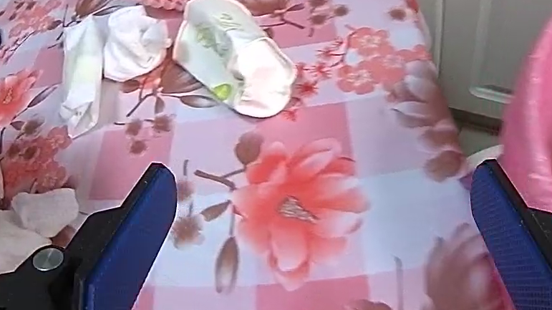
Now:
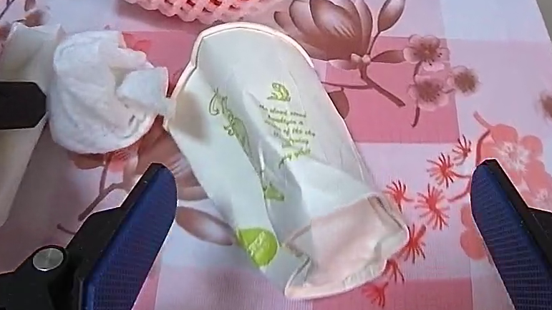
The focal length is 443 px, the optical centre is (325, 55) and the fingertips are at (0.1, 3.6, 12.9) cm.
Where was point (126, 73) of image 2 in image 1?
[146, 28]
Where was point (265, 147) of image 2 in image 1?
[218, 32]
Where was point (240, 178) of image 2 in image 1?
[211, 64]
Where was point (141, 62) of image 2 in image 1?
[154, 22]
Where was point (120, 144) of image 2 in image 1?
[147, 71]
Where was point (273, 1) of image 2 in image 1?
out of view
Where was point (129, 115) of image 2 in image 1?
[149, 56]
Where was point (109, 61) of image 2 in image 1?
[137, 20]
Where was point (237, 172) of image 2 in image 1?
[209, 62]
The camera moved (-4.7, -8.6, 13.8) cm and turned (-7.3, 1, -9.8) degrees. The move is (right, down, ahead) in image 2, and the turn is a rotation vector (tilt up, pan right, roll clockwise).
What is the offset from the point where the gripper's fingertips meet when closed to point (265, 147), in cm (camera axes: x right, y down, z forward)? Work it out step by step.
Match in image 1: (218, 32)
Lens distortion: small
Corrected for the turn = (218, 32) rotated by (7.3, -1, 9.8) degrees = (218, -44)
Disparity in y = -44 - 147 = -191 px
Pixels from centre = -44 - 55 = -99 px
Depth = (focal length · move down - pixels from centre · move ahead) / disparity = (443 · (-8.6) - (-99) · 13.8) / (-191) = (-3809.8 - (-1366.2)) / (-191) = -2443.6 / (-191) = 12.8 cm
Right of the camera = (x - centre x) · depth / focal length = (265 - 325) · 12.8 / 443 = -1.7 cm
Down from the camera = (y - centre y) · depth / focal length = (147 - 55) · 12.8 / 443 = 2.7 cm
From the fingertips = (right, down, depth) - fingertips = (-1.7, 2.7, 12.8) - (0.1, 3.6, 12.9) = (-1.8, -0.9, -0.1) cm
If I closed now, would that point be between the fingertips? yes
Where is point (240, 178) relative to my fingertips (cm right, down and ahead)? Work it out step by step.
Match in image 1: (211, 64)
Lens distortion: small
Corrected for the turn = (211, 64) rotated by (7.3, -1, 9.8) degrees = (207, -13)
Disparity in y = -13 - 178 = -191 px
Pixels from centre = -13 - 55 = -68 px
Depth = (focal length · move down - pixels from centre · move ahead) / disparity = (443 · (-8.6) - (-68) · 13.8) / (-191) = (-3809.8 - (-938.4)) / (-191) = -2871.4 / (-191) = 15.0 cm
Right of the camera ≈ -3.0 cm
Down from the camera ≈ 4.3 cm
From the fingertips = (right, down, depth) - fingertips = (-3.0, 4.3, 15.0) - (0.1, 3.6, 12.9) = (-3.1, 0.7, 2.1) cm
If I closed now, would that point be between the fingertips? no
